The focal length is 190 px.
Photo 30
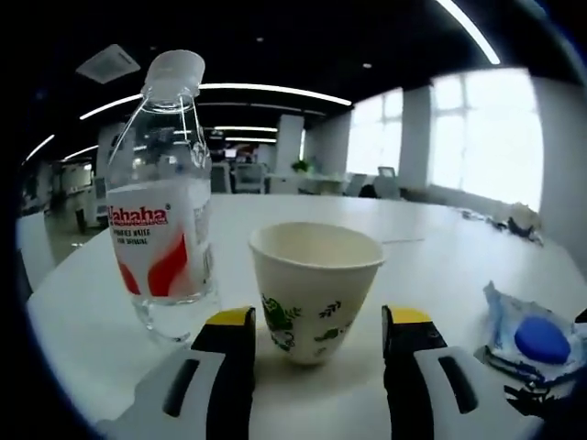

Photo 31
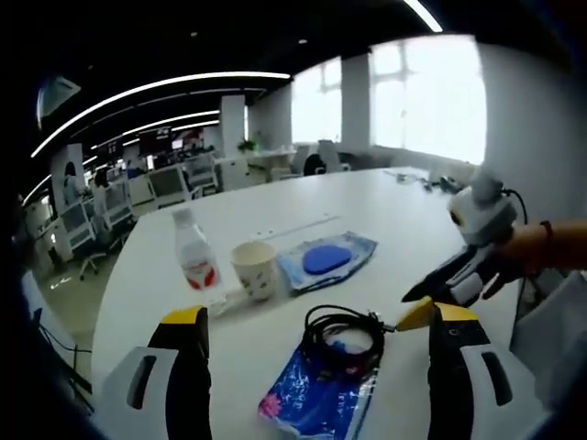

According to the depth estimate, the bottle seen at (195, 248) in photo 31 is 21.6 centimetres from the camera.
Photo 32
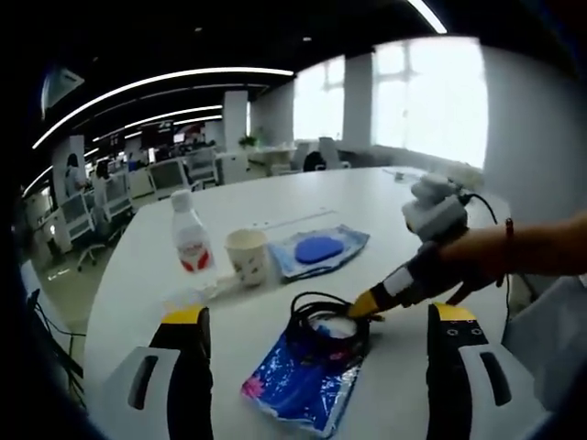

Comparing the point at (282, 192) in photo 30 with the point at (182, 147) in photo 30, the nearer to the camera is the point at (182, 147) in photo 30.
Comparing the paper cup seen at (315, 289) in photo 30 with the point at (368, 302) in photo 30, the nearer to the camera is the paper cup seen at (315, 289) in photo 30.
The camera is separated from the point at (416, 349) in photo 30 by 6.0 centimetres.
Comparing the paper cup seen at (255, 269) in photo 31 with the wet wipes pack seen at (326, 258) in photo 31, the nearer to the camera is the paper cup.
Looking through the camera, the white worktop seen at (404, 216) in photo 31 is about 61.7 centimetres away.
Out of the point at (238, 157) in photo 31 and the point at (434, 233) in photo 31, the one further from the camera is the point at (238, 157) in photo 31.
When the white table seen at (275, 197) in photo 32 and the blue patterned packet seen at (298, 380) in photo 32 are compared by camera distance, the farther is the white table.
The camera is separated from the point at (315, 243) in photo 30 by 13.0 centimetres.
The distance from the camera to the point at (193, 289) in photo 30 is 7.1 centimetres.
